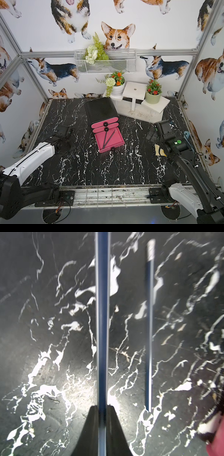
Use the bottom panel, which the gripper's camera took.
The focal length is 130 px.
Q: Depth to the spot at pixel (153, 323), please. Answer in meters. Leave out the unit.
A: 0.155
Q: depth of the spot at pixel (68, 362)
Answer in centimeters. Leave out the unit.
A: 14.4
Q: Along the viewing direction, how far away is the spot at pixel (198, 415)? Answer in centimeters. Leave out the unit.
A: 18.7
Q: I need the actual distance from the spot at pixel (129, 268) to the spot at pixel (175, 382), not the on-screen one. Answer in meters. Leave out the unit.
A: 0.145
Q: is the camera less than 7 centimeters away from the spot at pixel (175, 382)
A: nope
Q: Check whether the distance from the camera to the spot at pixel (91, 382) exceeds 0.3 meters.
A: nope
